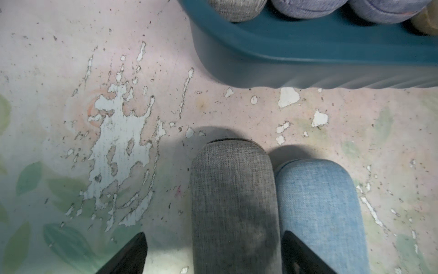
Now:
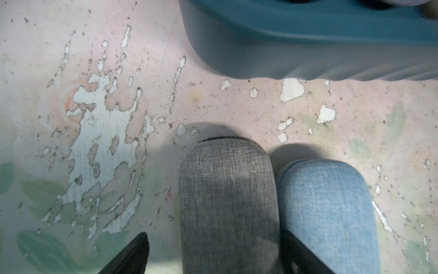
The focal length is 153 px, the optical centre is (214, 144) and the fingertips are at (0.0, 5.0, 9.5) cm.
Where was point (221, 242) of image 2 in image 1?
[227, 229]
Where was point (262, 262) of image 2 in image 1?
[262, 248]
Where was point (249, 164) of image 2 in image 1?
[252, 162]
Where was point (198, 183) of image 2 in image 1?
[207, 178]
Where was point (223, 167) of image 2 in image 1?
[229, 164]
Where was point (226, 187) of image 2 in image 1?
[231, 182]
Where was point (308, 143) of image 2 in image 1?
[304, 145]
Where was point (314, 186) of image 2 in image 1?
[304, 183]
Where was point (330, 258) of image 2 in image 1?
[320, 246]
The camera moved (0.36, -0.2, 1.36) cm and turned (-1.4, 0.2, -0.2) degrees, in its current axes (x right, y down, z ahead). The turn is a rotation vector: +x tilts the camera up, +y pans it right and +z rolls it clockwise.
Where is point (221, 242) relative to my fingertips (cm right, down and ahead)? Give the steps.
Match in image 1: (227, 229)
Lens distortion: small
With the camera's turn undone = (227, 229) rotated by (1.4, -0.2, 0.2) degrees = (226, 224)
Shift in y = 224 - 242 = -18 px
Pixels from centre = 224 - 144 = 80 px
Depth = (focal length * move down - pixels from centre * move ahead) / shift = (153 * (-0.2) - 80 * 1.36) / (-18) = (-30.6 - 108.8) / (-18) = -139.4 / (-18) = 7.7 cm
Right of the camera ~ 0.3 cm
Down from the camera ~ 4.6 cm
From the fingertips = (right, down, depth) - fingertips = (0.3, 4.6, 7.7) - (0.0, 5.0, 9.5) = (0.3, -0.4, -1.8) cm
Between the fingers? maybe
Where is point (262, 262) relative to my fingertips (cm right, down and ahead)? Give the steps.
Match in image 1: (262, 248)
Lens distortion: small
With the camera's turn undone = (262, 248) rotated by (1.4, -0.2, 0.2) degrees = (260, 243)
Shift in y = 243 - 262 = -19 px
Pixels from centre = 243 - 144 = 99 px
Depth = (focal length * move down - pixels from centre * move ahead) / shift = (153 * (-0.2) - 99 * 1.36) / (-19) = (-30.6 - 134.64) / (-19) = -165.24 / (-19) = 8.7 cm
Right of the camera ~ 2.7 cm
Down from the camera ~ 6.3 cm
From the fingertips = (right, down, depth) - fingertips = (2.7, 6.3, 8.7) - (0.0, 5.0, 9.5) = (2.7, 1.3, -0.8) cm
Between the fingers? maybe
